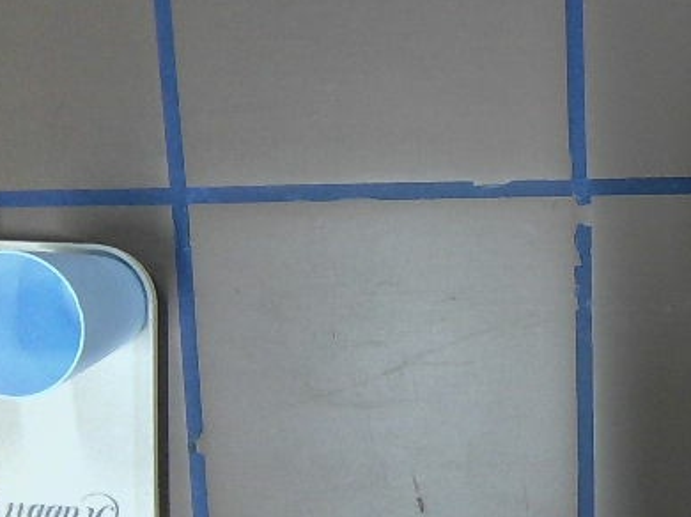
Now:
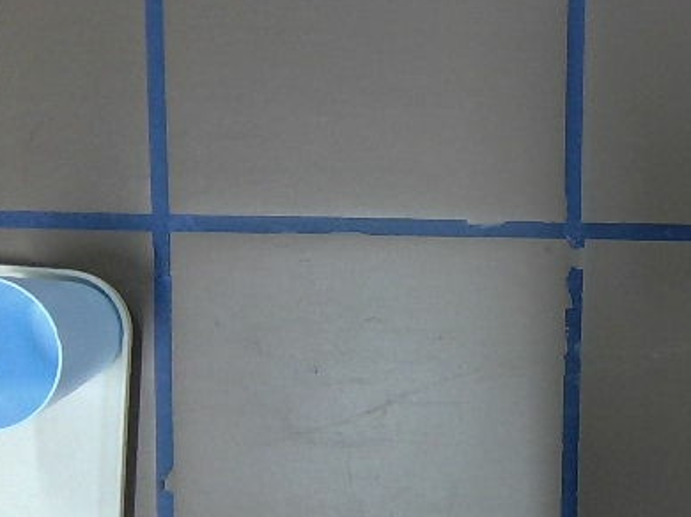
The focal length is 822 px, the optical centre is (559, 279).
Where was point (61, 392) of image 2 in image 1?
[86, 361]
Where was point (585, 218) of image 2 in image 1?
[591, 175]
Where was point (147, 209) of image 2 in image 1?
[165, 183]
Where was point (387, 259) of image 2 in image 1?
[396, 222]
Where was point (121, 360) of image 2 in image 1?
[148, 329]
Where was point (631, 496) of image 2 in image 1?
[648, 451]
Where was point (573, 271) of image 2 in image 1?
[580, 228]
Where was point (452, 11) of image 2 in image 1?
out of view
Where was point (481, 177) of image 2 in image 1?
[485, 138]
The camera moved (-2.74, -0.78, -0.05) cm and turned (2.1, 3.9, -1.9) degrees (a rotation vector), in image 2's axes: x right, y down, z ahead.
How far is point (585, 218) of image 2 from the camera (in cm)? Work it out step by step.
Same point in image 1: (591, 175)
Lens distortion: small
Without the rotation = (591, 175) rotated by (-2.1, -3.9, 1.9) degrees = (538, 206)
Shift in x = 538 − 585 = -47 px
Pixels from centre = 538 − 559 = -21 px
Depth = (focal length × move right − pixels from centre × move ahead) ÷ shift = (822 × (-2.74) − (-21) × (-0.05)) ÷ (-47) = (-2252.28 − 1.05) ÷ (-47) = -2253.33 ÷ (-47) = 47.9 cm
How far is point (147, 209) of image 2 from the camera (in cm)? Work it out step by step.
Same point in image 1: (165, 183)
Lens distortion: small
Without the rotation = (165, 183) rotated by (-2.1, -3.9, 1.9) degrees = (99, 196)
Shift in x = 99 − 147 = -48 px
Pixels from centre = 99 − 559 = -460 px
Depth = (focal length × move right − pixels from centre × move ahead) ÷ shift = (822 × (-2.74) − (-460) × (-0.05)) ÷ (-48) = (-2252.28 − 23) ÷ (-48) = -2275.28 ÷ (-48) = 47.4 cm
